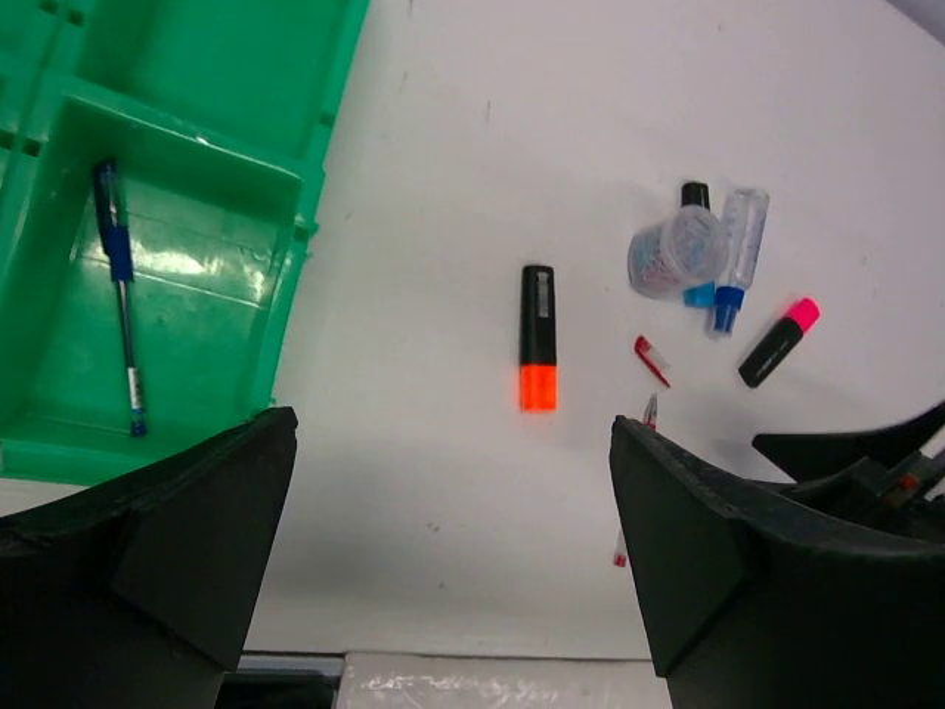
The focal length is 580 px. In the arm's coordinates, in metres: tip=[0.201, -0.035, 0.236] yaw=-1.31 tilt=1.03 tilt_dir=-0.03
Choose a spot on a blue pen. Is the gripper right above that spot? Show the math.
Blue pen: at (107, 188)
Going straight down, the gripper lands at: (305, 411)
Offset right in the image ≈ -0.108 m
Offset up in the image ≈ 0.118 m
Image right, in the arm's axes = (cos(yaw), sin(yaw)) = (cos(-1.31), sin(-1.31)) = (0.258, -0.966)
Image up, in the arm's axes = (-sin(yaw), cos(yaw)) = (0.966, 0.258)
Move = offset right × image right + offset up × image up = -0.108 × (0.258, -0.966) + 0.118 × (0.966, 0.258) = (0.086, 0.135) m
New position = tip + move = (0.201, -0.035) + (0.086, 0.135) = (0.287, 0.100) m
Length of the move = √(0.086² + 0.135²) = 0.160 m
Lined up (within 0.02 m)? 0.160 ≥ 0.02, so no
